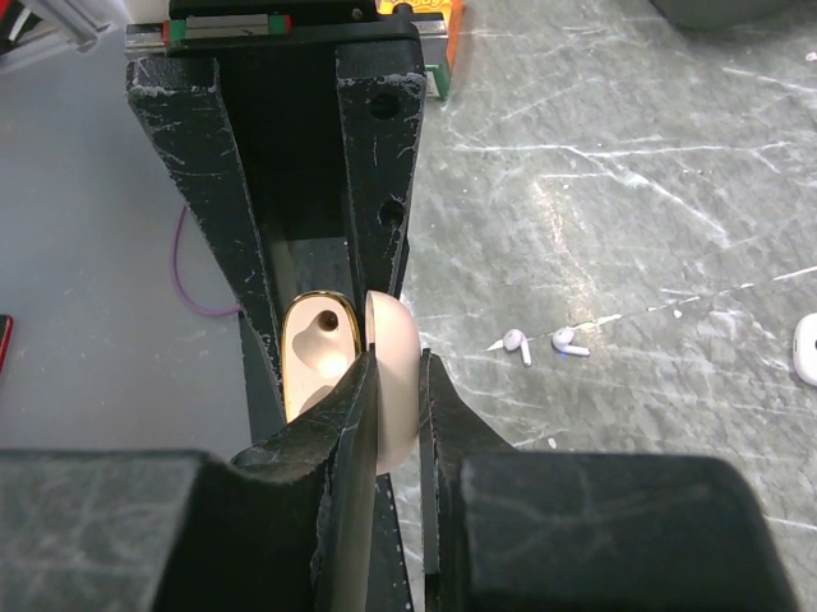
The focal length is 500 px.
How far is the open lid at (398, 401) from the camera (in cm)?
14.2
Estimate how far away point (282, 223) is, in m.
0.189
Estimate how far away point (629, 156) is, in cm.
43.9
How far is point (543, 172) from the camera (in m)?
0.453
